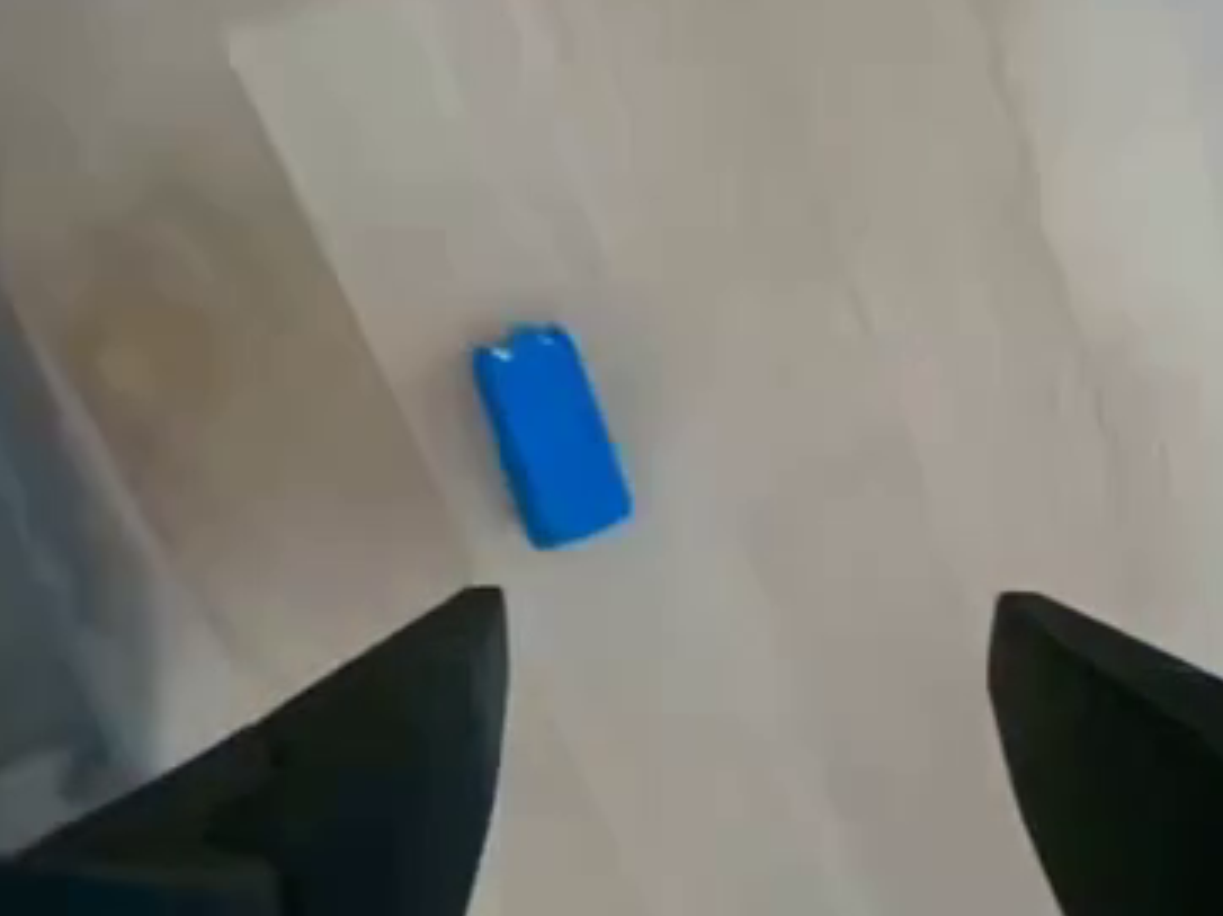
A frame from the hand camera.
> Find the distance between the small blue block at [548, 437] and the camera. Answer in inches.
roughly 7.7 in
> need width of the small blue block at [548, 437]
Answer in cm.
roughly 2.1 cm
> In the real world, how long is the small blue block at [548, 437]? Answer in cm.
roughly 4.0 cm
